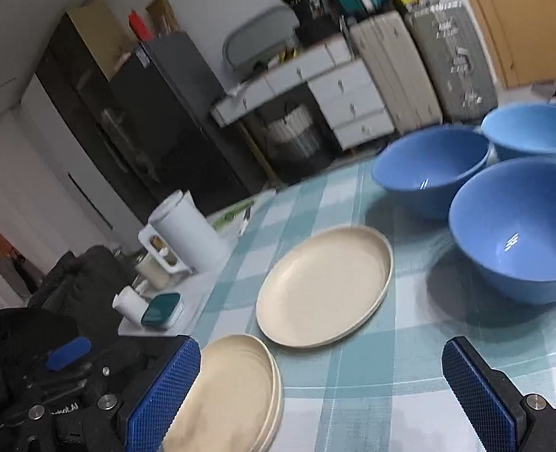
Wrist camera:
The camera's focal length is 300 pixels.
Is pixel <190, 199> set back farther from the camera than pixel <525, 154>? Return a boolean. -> True
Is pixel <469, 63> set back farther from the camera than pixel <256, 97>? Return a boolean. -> False
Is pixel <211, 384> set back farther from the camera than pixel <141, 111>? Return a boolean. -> False
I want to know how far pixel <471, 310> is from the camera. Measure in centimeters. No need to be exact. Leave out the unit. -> 24
